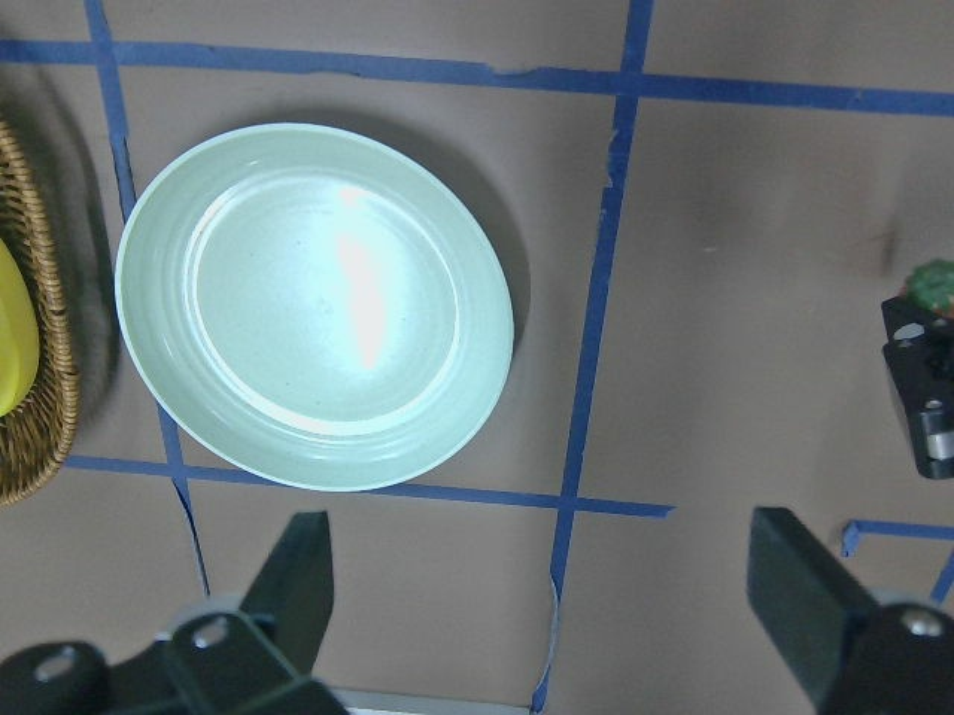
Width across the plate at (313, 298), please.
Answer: 0.192 m
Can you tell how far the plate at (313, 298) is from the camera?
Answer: 0.356 m
